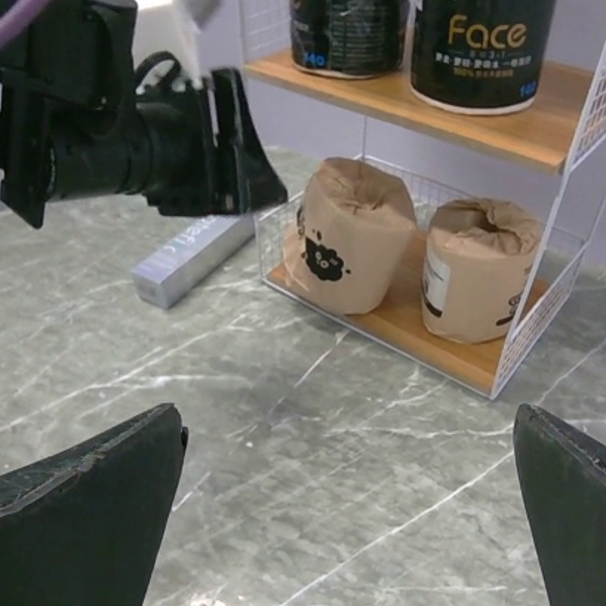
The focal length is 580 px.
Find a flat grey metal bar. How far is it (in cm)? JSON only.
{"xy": [193, 258], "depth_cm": 65.3}
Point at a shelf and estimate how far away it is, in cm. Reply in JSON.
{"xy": [534, 135], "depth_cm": 41.5}
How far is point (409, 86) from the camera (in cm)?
47.3
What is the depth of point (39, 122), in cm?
30.6
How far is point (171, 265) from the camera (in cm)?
63.7
